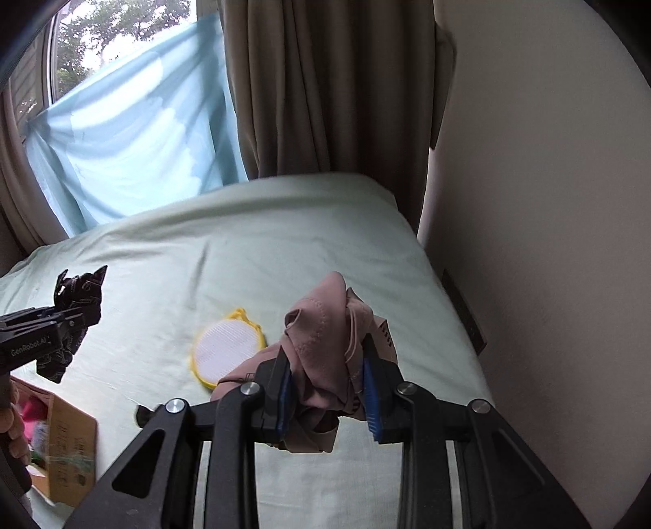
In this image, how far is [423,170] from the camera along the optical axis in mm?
622

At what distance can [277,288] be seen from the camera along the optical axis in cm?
38.9

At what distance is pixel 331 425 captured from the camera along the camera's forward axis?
0.318ft

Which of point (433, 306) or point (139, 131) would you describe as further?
point (139, 131)

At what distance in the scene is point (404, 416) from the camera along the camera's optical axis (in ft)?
0.221

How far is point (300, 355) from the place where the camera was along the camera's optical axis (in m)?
0.093

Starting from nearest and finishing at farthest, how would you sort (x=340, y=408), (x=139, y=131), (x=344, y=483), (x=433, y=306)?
(x=340, y=408) < (x=344, y=483) < (x=433, y=306) < (x=139, y=131)

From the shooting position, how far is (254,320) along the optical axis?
34.8 centimetres

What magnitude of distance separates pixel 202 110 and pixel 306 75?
0.405 m

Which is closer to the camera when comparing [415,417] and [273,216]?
[415,417]

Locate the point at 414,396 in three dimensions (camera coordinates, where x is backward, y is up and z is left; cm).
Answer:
(-7.1, -3.8, -2.9)

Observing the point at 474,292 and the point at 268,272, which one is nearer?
the point at 268,272

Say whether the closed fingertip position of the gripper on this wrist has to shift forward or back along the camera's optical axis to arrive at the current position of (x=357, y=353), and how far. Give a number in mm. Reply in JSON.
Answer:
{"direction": "back", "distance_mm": 30}

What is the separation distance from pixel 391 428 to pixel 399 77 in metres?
0.737

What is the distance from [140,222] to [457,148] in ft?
2.717

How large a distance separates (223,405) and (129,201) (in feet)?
3.734

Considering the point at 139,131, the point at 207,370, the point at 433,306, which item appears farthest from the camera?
the point at 139,131

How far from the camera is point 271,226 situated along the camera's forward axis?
0.501 metres

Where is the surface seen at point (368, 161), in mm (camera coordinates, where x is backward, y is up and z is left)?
(-682, 351, -128)

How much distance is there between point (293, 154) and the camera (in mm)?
598

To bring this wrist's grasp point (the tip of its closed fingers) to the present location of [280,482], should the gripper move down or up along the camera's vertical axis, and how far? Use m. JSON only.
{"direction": "down", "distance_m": 0.177}

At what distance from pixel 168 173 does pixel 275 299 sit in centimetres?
78.1

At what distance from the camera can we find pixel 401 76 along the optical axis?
0.479 metres

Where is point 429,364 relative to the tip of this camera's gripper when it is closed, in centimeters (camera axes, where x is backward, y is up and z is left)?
(-15.3, -7.1, -12.8)

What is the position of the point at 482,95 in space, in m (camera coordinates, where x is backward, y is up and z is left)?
(-0.334, 0.380, -0.324)

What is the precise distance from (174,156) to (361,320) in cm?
95.8

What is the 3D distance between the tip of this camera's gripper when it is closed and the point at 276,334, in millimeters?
217
